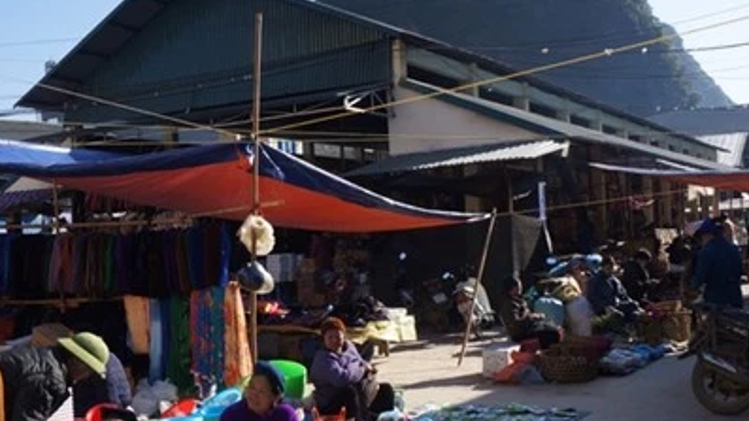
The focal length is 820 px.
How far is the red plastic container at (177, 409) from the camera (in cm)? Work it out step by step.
Endpoints: (162, 411), (198, 406)
Physical span ≈ 27.5 cm
Span in pixels = sqrt((198 - 162)^2 + (411 - 406)^2) = 36 px
Distance from the camera = focal length * physical span / span in pixels = 820 * 27.5 / 36 = 626.4 cm
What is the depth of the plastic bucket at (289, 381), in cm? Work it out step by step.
Endpoints: (280, 359), (301, 402)
Physical span ≈ 39.3 cm
Span in pixels = sqrt((301 - 280)^2 + (402 - 359)^2) = 48 px
Distance from the camera = focal length * physical span / span in pixels = 820 * 39.3 / 48 = 671.4 cm
